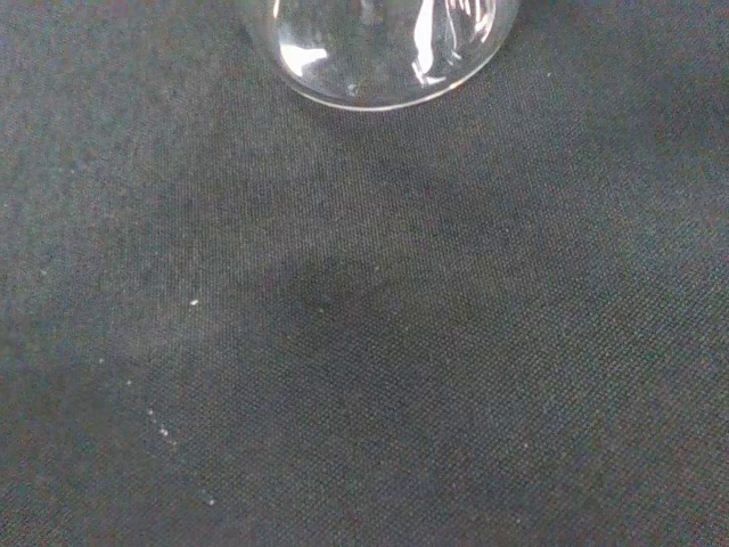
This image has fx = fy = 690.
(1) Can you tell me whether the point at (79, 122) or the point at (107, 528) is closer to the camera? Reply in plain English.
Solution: From the camera's viewpoint, the closer of the point at (79, 122) and the point at (107, 528) is the point at (107, 528).
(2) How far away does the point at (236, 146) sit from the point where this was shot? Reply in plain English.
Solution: Along the camera's viewing axis, the point at (236, 146) is 15.7 cm out.
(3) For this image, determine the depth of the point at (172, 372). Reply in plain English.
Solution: The camera sees the point at (172, 372) at a depth of 13.8 cm.
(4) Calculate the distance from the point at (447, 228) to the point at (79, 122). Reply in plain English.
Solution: The real-world distance between the point at (447, 228) and the point at (79, 122) is approximately 9.2 cm.
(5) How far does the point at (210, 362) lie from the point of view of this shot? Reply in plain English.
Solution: The estimated depth of the point at (210, 362) from the camera is 13.7 cm.
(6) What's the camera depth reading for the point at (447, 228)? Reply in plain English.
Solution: From the viewpoint of this photo, the point at (447, 228) is 14.2 cm away.
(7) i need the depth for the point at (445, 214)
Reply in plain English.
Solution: The range from the camera to the point at (445, 214) is 14.3 cm.
